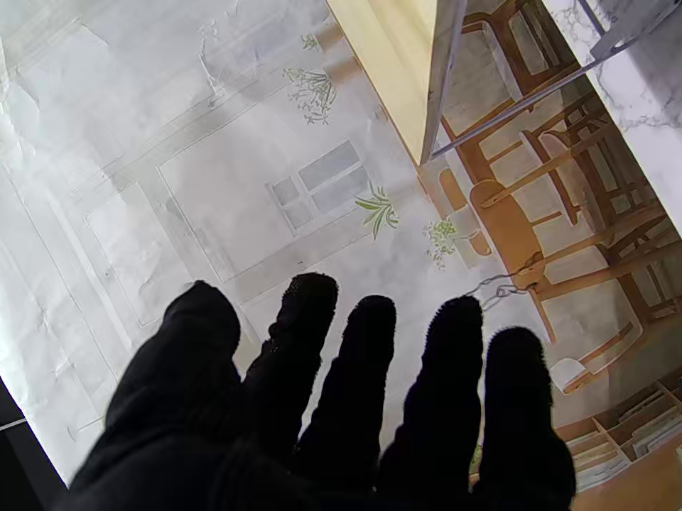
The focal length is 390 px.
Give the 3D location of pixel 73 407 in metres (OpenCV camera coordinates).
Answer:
(-0.514, 0.291, 0.694)

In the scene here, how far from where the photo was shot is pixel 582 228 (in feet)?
1.965

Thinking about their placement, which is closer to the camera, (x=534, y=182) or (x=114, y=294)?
(x=534, y=182)

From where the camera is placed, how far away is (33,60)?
0.666m

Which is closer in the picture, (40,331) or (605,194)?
(605,194)

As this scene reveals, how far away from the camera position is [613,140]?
578 millimetres

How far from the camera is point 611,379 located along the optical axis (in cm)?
61.1

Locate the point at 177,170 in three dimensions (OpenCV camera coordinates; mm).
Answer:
(-273, -141, 631)

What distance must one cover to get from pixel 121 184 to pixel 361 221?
411 mm

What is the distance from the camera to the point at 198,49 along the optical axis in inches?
24.73

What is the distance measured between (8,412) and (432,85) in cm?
232.8

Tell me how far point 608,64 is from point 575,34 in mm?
41

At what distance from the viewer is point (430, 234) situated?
630mm

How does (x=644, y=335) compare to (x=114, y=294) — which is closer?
(x=644, y=335)

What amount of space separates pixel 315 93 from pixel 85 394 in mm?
682

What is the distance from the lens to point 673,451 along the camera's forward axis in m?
0.632

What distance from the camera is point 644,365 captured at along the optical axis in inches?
24.11

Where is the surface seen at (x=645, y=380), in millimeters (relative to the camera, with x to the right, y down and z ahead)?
(462, 191, 615)

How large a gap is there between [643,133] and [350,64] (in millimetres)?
401

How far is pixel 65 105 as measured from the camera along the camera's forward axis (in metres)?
0.653

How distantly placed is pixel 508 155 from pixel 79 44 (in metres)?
0.740
